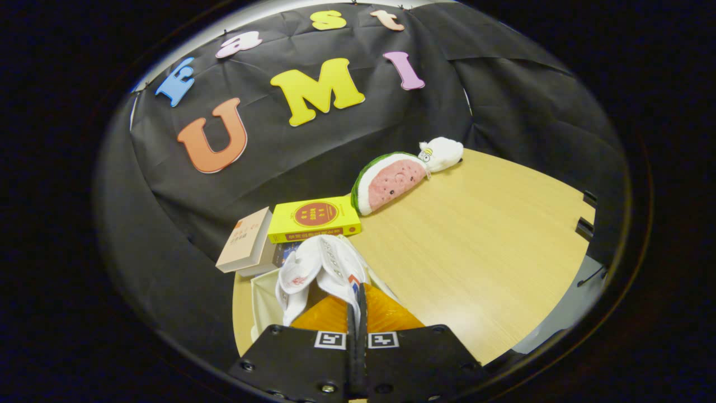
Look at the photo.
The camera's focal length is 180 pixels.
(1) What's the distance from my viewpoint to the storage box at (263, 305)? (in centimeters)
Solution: 22.4 cm
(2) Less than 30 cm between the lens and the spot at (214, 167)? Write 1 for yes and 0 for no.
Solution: 0
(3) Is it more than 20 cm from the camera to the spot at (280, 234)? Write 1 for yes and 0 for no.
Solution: 1
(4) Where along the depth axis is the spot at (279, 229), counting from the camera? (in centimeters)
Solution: 45.4 cm
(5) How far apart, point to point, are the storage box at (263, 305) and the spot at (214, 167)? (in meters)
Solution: 0.660 m
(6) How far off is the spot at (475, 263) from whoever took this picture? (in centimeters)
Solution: 31.2 cm
